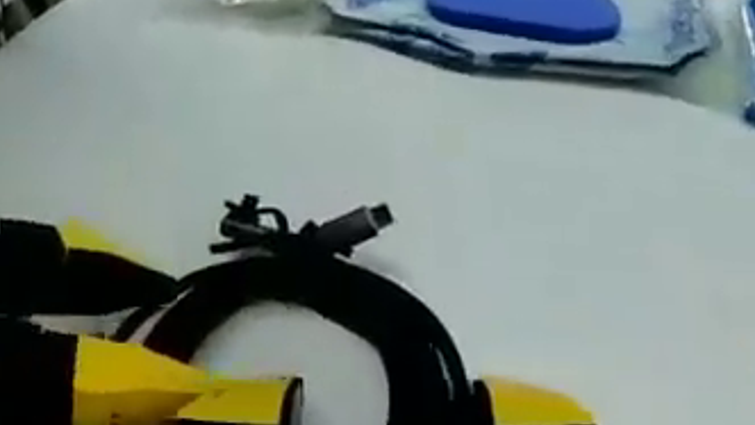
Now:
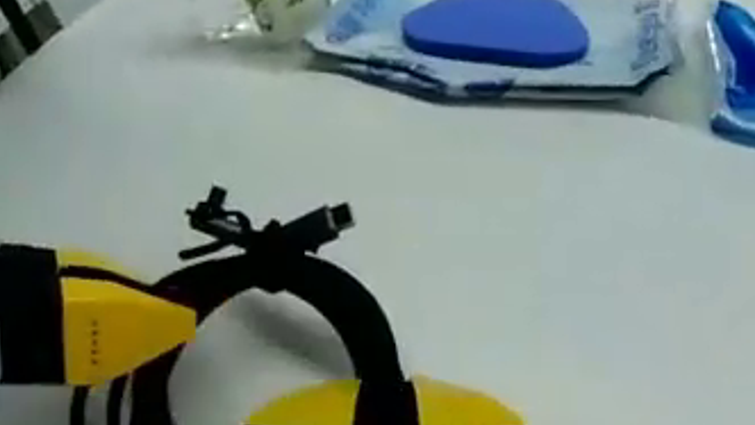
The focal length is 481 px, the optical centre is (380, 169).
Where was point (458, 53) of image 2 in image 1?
[485, 24]
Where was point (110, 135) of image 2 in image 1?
[114, 96]
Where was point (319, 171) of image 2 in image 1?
[341, 143]
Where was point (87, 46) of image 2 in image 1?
[97, 9]
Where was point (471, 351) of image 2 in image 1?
[500, 332]
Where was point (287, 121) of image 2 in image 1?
[303, 85]
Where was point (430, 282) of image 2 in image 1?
[456, 257]
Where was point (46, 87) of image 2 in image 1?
[53, 48]
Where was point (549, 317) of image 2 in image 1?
[584, 298]
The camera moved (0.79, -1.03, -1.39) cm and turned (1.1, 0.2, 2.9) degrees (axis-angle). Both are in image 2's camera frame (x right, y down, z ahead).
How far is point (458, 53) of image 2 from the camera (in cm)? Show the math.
In image 1: (485, 24)
Lens distortion: too large to triangulate
Estimated depth ≈ 25.7 cm
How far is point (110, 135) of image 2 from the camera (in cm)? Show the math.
In image 1: (114, 96)
Lens distortion: too large to triangulate
Estimated depth ≈ 29.9 cm
